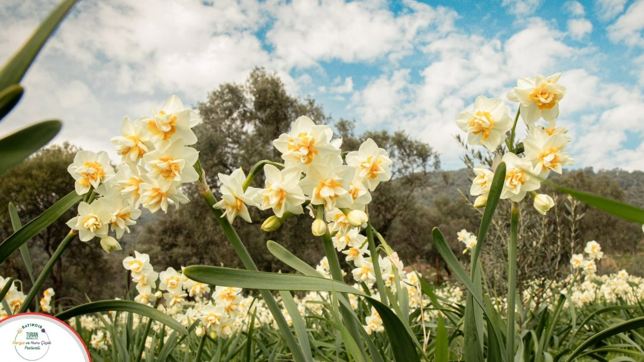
camera-to-flower stem at (511,308) distance	35 cm
depth to the green leaf at (264,279)	29 cm
pixel (187,164) distance to camera	33 cm
